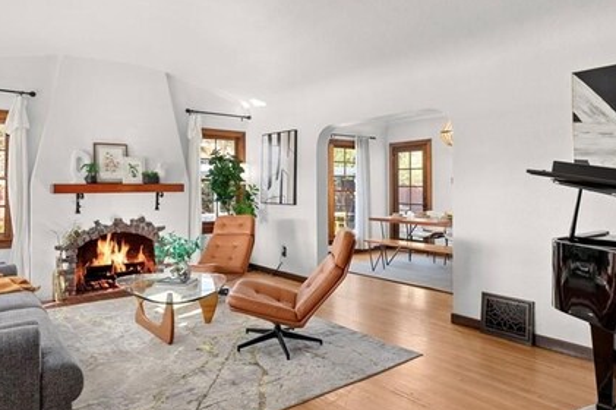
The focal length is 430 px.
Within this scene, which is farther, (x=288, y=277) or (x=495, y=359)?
(x=288, y=277)

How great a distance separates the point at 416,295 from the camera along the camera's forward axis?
543 centimetres

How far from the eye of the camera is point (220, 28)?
398 cm

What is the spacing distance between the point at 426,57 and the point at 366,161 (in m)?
4.44

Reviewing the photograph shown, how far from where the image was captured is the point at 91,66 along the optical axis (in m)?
5.20

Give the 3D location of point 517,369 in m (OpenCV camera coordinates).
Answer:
(1.51, 1.20, 3.32)

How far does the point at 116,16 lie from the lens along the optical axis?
3786 mm

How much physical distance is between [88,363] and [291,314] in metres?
1.58

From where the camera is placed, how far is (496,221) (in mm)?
4054

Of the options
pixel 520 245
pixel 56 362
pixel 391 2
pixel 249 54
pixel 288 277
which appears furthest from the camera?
pixel 288 277

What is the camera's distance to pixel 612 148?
3.34 m

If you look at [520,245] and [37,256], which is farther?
[37,256]

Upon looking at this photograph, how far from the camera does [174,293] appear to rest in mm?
3598

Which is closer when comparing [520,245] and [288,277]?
[520,245]

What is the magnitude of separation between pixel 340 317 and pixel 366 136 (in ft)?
16.2

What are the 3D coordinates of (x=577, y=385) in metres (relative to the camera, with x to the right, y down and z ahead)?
(1.78, 1.21, 3.07)

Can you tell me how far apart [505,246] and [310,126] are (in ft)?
9.50

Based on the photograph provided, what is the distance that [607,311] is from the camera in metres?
2.25

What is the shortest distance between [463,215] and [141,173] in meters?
3.95

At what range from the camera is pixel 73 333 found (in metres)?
3.72

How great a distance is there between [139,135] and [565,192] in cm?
485

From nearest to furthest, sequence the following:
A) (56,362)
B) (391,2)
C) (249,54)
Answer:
(56,362)
(391,2)
(249,54)

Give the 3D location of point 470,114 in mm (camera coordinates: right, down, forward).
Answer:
(1505, -848, 4203)
